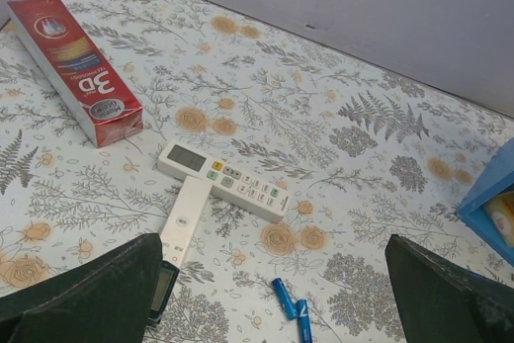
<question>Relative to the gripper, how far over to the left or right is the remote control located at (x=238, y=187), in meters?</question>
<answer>For the remote control located at (x=238, y=187): 0.042 meters to the left.</answer>
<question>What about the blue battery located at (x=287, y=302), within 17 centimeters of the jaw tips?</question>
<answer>no</answer>
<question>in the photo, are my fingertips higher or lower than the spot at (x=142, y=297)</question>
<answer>In the photo, the fingertips appear higher than the spot at (x=142, y=297).</answer>
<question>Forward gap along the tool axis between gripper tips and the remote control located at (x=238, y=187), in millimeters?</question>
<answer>It's 195 millimeters.</answer>
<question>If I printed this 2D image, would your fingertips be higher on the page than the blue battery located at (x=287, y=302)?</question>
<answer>Yes.</answer>
